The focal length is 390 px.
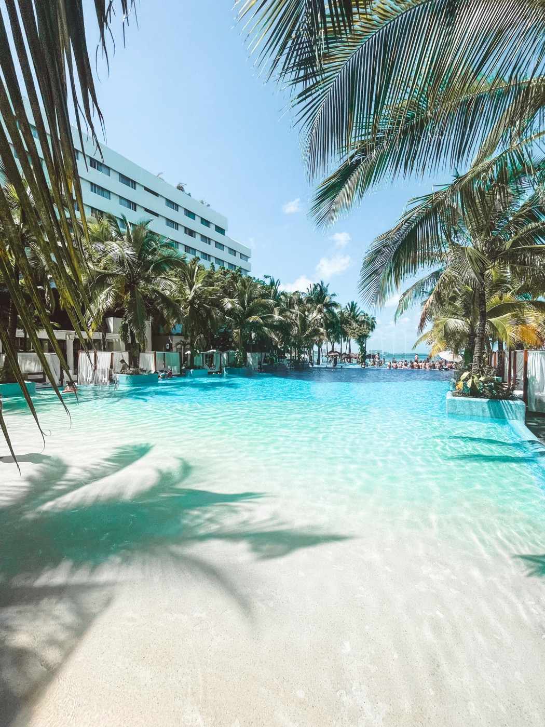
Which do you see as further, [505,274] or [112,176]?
[112,176]

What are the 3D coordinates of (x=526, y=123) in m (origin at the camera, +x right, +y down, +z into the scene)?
(2.67, -2.53, 4.08)

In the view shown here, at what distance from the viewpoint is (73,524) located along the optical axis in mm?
4094

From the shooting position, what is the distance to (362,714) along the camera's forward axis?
204 cm

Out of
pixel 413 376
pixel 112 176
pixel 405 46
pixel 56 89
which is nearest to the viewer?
pixel 56 89

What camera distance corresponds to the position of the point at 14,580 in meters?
3.09

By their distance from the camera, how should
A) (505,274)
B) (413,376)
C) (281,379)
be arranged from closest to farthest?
(505,274) → (281,379) → (413,376)

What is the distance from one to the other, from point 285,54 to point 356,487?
4.81m

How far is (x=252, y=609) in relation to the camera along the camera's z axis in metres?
2.83

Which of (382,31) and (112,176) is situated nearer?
(382,31)

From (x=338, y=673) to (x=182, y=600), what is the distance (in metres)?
1.24

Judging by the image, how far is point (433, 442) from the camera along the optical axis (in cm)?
780

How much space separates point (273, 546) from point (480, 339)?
8785 mm

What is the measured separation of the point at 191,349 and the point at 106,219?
404 inches

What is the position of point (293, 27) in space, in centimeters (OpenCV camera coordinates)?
(12, -187, 216)

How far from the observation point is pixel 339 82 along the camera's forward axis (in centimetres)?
351

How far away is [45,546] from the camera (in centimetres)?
362

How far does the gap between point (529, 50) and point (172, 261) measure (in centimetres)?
1823

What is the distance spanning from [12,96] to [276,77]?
2803mm

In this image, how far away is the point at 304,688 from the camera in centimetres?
219

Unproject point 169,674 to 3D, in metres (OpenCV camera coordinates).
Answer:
(-0.60, 1.81, 2.26)

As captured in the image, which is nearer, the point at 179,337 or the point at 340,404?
the point at 340,404

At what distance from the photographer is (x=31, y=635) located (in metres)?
2.53
